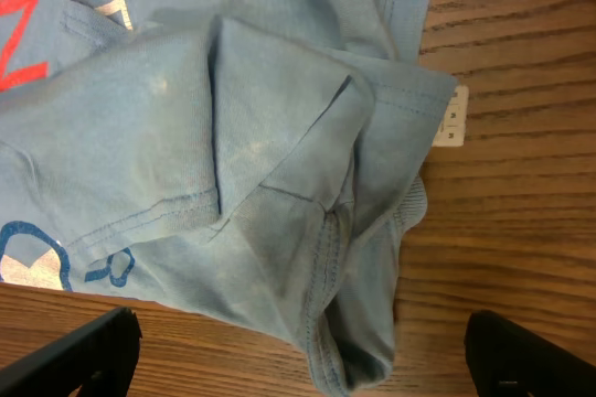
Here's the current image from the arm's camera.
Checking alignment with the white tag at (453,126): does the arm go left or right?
Right.
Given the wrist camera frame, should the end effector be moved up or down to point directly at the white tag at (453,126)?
Up.
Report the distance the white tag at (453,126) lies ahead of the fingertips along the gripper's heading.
8.5 cm.
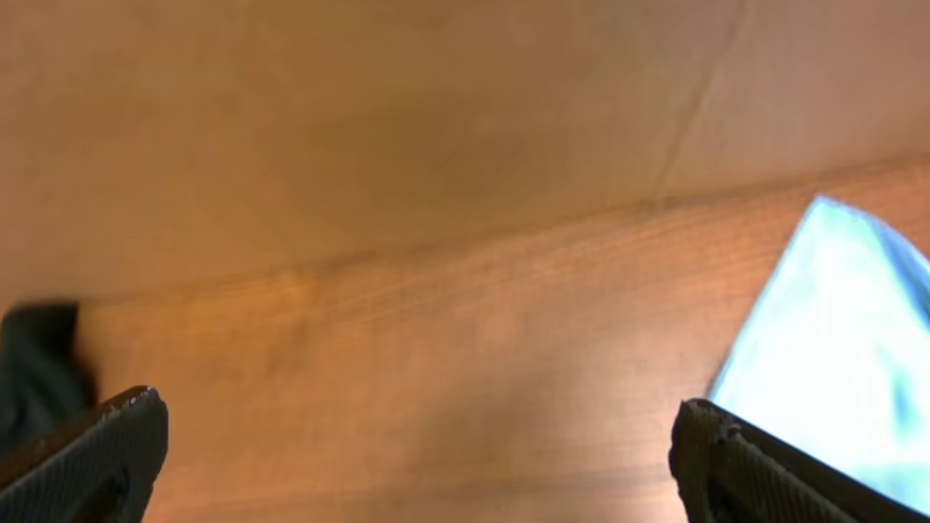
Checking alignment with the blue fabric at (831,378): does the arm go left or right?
Right.
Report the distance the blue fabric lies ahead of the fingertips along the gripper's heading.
15.8 cm.
